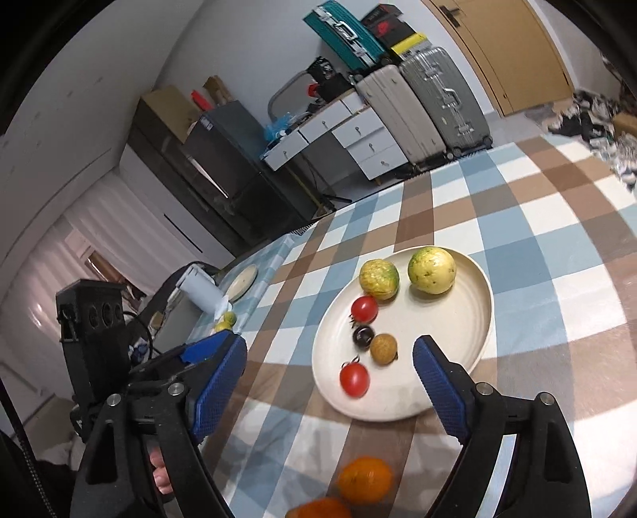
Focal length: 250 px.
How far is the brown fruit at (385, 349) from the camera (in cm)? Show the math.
Actual span ≈ 2.6 cm
Edge pixels: (369, 349), (397, 349)
Span in the image = 397 − 369 = 28 px
Distance = focal length × actual span ÷ span in the image = 250 × 2.6 ÷ 28 = 23.2 cm
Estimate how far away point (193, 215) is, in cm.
267.7
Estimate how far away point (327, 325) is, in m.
0.296
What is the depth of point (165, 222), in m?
2.890
